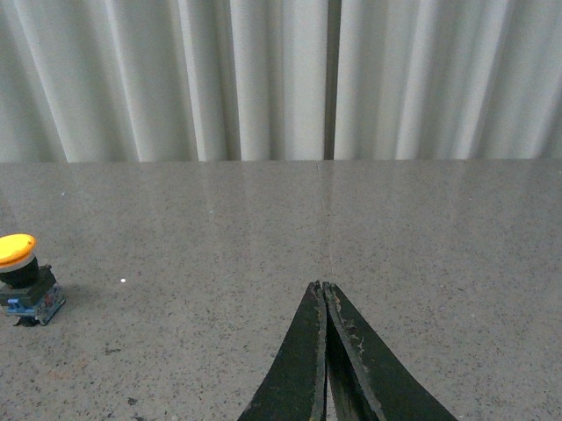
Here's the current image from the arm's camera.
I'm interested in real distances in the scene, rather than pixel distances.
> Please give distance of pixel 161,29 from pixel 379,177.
460 millimetres
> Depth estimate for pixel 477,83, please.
Estimated at 609 millimetres.
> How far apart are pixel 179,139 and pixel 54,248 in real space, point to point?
Around 357 millimetres, point to point.
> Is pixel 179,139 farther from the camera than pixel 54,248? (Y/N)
Y
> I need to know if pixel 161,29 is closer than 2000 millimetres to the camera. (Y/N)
Y
